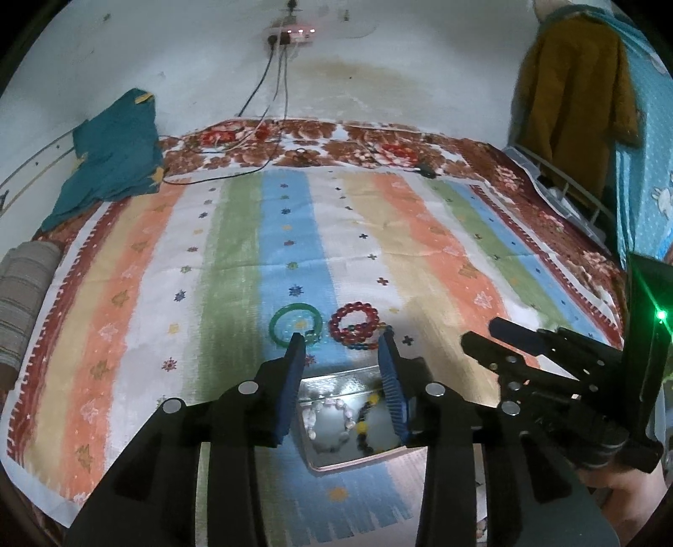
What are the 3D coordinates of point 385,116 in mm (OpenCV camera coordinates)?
(191, -684, 936)

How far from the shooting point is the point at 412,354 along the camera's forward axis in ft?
1.098

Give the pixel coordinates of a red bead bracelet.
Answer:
[335,325]

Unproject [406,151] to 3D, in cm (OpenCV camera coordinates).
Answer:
(25.1, -48.1, 88.2)

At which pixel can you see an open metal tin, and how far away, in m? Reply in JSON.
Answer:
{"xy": [336, 381], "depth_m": 0.253}

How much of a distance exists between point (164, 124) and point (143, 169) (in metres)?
0.339

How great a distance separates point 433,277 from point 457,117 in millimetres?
989

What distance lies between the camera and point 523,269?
1.730 ft

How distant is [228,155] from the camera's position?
72.7cm

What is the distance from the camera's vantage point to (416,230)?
554 millimetres

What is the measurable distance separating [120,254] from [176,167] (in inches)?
16.77

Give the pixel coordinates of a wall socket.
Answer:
(294, 35)

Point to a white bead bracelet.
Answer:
[328,420]

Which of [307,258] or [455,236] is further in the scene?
[455,236]

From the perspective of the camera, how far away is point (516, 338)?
0.555 ft

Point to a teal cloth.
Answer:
(113,155)

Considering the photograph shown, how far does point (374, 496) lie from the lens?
0.188 metres

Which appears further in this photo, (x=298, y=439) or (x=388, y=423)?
(x=388, y=423)

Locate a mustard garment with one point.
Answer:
(576, 100)

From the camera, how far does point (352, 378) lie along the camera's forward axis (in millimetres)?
258

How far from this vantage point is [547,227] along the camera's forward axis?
0.730m

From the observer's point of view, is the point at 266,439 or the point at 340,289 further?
the point at 340,289

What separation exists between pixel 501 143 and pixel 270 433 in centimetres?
154.9
